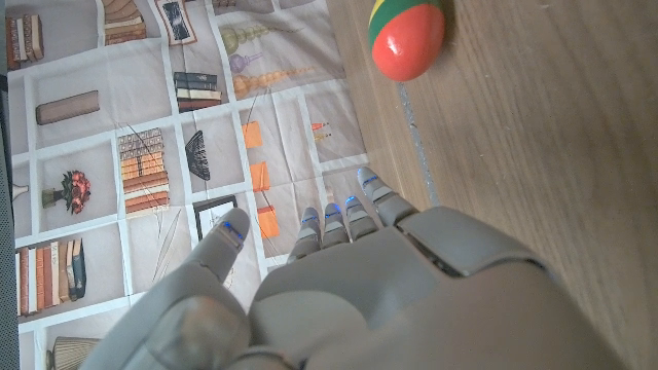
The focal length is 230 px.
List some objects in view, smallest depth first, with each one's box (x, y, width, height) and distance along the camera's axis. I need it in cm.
red green maraca: [369, 0, 76, 81]; 16.2 cm
bookshelf print fabric: [5, 0, 363, 369]; 54.0 cm

